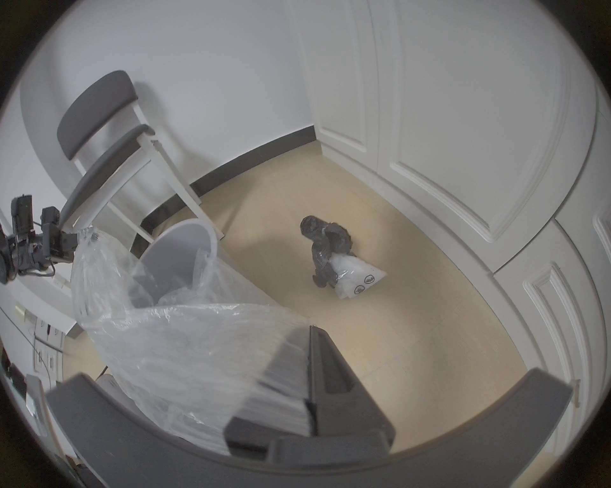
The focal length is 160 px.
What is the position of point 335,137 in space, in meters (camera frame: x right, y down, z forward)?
(0.113, -0.403, 0.542)

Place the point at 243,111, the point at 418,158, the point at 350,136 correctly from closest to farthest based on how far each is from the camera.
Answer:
1. the point at 418,158
2. the point at 350,136
3. the point at 243,111

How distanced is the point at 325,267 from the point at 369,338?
17.6 cm

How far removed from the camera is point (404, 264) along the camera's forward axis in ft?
1.199

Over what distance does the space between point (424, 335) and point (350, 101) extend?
2.006 feet

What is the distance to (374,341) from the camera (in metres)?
0.288

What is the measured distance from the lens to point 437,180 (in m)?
0.268

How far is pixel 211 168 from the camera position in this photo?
749 mm

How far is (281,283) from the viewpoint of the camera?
0.412m

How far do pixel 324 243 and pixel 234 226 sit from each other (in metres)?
0.429

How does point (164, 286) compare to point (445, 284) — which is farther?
point (445, 284)

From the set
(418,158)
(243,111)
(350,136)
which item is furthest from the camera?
(243,111)

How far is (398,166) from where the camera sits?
0.354 meters

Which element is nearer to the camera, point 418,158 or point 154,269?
point 154,269

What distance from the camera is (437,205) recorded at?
0.292m

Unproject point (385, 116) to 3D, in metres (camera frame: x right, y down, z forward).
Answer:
(0.186, -0.299, 0.297)

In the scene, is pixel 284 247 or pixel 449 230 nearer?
pixel 449 230

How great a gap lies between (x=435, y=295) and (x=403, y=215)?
0.806 ft

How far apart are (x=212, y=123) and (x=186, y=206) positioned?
0.476 m

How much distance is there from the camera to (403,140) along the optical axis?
29.3cm

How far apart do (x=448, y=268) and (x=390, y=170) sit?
0.294 meters

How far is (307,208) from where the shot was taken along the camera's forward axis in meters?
0.547

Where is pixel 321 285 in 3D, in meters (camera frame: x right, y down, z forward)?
(0.034, 0.082, 0.327)
